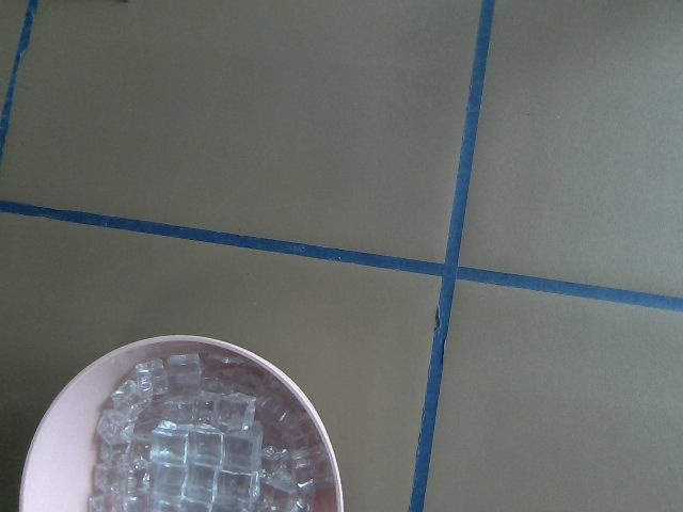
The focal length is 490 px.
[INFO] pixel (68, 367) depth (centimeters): 41
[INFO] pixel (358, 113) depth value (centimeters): 41
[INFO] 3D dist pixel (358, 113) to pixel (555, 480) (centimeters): 32
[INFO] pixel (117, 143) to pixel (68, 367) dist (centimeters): 20
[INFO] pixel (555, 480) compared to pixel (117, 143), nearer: pixel (555, 480)
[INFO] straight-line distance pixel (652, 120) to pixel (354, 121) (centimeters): 23
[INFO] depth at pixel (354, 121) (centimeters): 41
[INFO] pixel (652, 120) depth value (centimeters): 38
